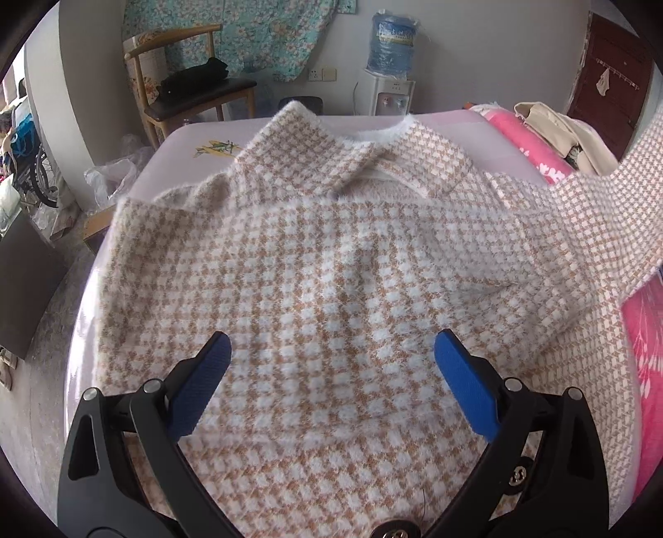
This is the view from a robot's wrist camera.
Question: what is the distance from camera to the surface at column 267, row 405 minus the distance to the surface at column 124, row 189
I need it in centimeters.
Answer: About -65.3 cm.

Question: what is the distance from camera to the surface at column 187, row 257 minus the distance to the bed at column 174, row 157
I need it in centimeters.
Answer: About -10.7 cm.

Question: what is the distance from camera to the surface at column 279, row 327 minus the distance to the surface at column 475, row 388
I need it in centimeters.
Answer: About 7.0 cm.

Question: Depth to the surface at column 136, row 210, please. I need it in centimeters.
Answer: About 15.4 cm.

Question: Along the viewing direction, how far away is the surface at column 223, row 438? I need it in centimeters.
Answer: The depth is 9.9 cm.

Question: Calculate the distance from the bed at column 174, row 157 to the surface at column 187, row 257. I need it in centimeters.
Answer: Somewhere around 20.4 cm.

